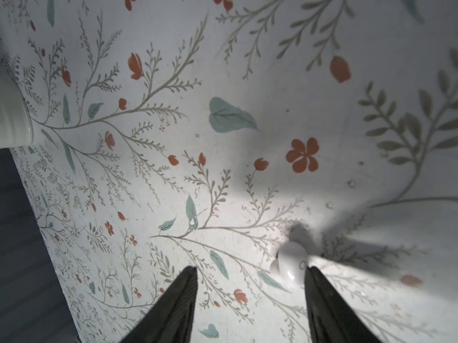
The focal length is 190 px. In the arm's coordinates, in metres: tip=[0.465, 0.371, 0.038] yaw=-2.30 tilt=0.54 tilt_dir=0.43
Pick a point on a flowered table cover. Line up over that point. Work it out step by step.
Flowered table cover: pixel (237, 126)
Where the gripper would land: (273, 249)
Gap right in the image ≈ -0.023 m
Gap up in the image ≈ 0.066 m
Image right, in the arm's axes = (cos(yaw), sin(yaw)) = (cos(-2.30), sin(-2.30)) = (-0.666, -0.746)
Image up, in the arm's axes = (-sin(yaw), cos(yaw)) = (0.746, -0.666)
Move = gap right × image right + gap up × image up = -0.023 × (-0.666, -0.746) + 0.066 × (0.746, -0.666) = (0.065, -0.027) m
Goal = tip + move = (0.465, 0.371) + (0.065, -0.027) = (0.530, 0.344) m
Distance to move = √(0.065² + (-0.027)²) = 0.070 m
Lined up already (within 0.02 m)? 0.070 ≥ 0.02, so no
